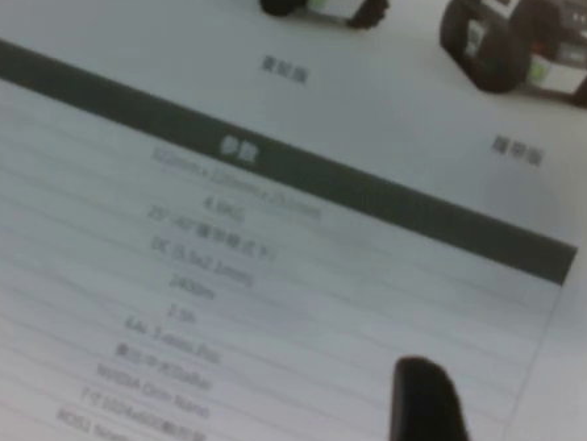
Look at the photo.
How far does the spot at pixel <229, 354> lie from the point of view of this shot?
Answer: about 17.0 centimeters
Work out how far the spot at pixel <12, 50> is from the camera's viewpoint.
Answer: about 18.4 centimeters
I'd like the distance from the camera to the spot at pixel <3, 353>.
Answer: about 18.0 centimeters
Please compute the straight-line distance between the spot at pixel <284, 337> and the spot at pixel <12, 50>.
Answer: about 9.2 centimeters
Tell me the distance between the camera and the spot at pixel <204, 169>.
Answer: about 17.0 centimeters
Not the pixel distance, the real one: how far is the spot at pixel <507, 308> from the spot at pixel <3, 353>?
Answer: about 11.1 centimeters
